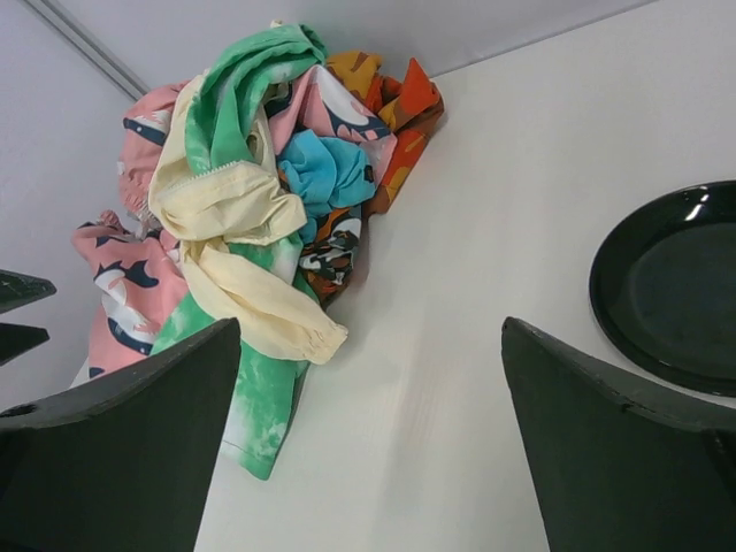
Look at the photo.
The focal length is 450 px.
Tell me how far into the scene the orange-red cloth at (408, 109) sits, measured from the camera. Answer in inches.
About 18.7 in.

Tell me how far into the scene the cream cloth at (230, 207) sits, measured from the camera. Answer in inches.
About 15.3 in.

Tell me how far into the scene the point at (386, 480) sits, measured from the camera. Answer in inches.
About 13.0 in.

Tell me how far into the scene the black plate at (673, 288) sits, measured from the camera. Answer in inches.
About 11.2 in.

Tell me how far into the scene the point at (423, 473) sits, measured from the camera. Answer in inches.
About 12.5 in.

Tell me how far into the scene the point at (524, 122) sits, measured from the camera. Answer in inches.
About 17.8 in.

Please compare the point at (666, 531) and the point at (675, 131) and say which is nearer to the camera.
The closer one is the point at (666, 531).

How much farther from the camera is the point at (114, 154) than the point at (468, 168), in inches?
The point at (114, 154) sits 12.5 in further back.

